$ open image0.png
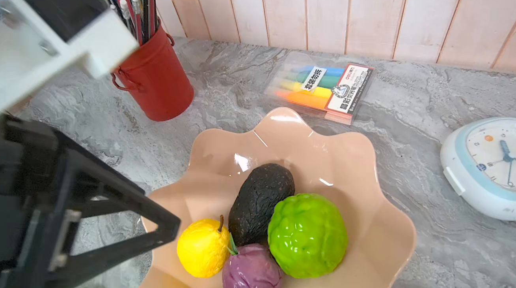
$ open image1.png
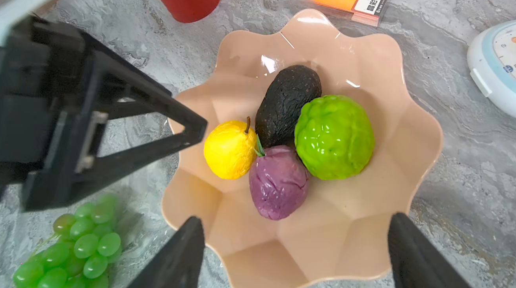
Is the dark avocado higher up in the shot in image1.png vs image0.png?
yes
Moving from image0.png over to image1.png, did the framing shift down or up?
down
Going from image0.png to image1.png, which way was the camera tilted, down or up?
down
